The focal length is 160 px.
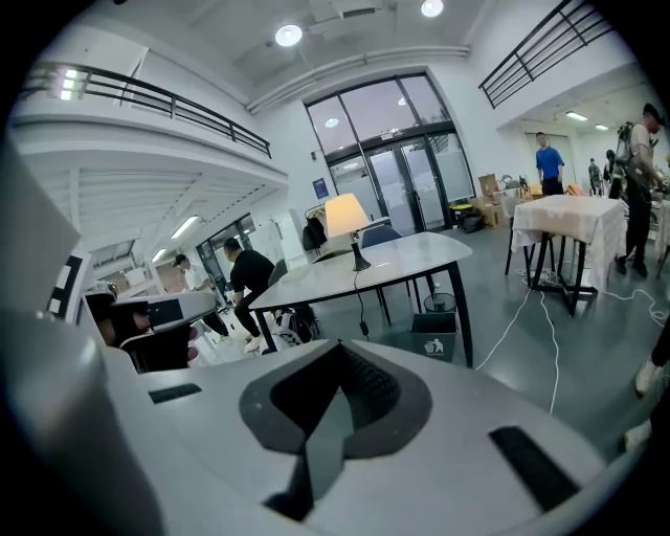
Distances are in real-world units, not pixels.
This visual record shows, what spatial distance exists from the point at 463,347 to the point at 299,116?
520.4 cm

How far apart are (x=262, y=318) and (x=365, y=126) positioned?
4480 millimetres

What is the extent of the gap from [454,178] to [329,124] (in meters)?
3.431

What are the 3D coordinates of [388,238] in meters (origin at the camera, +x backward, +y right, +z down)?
(-1.502, 0.487, -0.237)

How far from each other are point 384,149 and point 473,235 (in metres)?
2.777

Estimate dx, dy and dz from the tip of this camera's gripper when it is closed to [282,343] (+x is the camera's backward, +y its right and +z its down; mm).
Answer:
(-919, -398, 529)

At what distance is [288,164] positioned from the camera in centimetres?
354.4

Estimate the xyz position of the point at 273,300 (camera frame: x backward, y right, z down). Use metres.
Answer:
(-0.797, -0.346, 0.205)

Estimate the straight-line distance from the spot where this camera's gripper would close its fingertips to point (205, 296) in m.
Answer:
0.135

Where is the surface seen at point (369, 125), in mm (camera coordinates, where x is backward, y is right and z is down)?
(-3138, 735, -3364)

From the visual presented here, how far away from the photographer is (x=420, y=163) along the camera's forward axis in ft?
10.482

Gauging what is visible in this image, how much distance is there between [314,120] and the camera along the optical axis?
130.57 inches

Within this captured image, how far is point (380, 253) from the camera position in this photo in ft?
3.077

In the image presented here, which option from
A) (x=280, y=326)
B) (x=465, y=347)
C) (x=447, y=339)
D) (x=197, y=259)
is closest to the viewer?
(x=465, y=347)

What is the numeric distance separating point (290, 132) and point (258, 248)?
3130 millimetres

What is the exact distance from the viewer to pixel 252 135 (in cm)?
281.3

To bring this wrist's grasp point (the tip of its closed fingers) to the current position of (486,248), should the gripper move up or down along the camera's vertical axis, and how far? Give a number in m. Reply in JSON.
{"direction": "up", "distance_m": 0.266}

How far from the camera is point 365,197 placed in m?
3.653

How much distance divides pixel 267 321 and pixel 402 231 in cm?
345.8

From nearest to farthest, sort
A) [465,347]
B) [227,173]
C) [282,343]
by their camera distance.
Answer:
[465,347] → [282,343] → [227,173]

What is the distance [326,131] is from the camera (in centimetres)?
335.7

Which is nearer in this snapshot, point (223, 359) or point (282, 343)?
point (282, 343)

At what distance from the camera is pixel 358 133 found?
3249 millimetres

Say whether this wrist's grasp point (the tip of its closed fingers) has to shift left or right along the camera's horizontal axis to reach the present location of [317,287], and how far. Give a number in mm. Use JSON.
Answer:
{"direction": "left", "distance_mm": 96}

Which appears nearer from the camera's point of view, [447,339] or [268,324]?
[447,339]

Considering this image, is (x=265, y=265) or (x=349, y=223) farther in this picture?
(x=265, y=265)

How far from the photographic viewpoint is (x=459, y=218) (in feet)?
10.211
